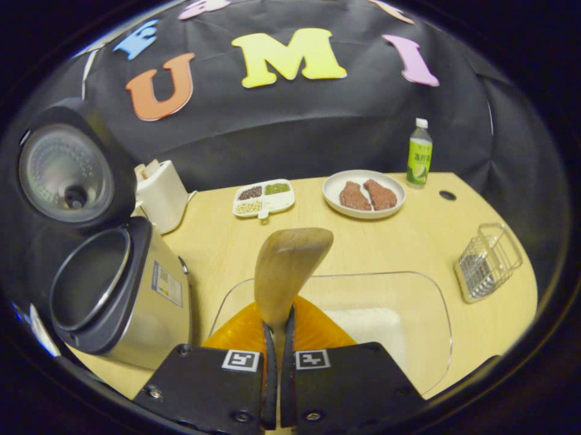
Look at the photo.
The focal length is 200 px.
d_depth(the spot at pixel column 142, row 262, the wooden spoon located at column 287, row 272) (inches): 2.4
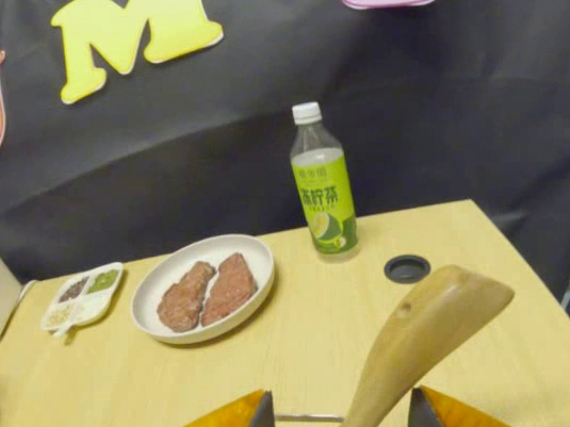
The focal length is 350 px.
d_depth(the small seasoning dish located at column 82, row 295, the wooden table located at column 332, row 319) (inches): 6.8
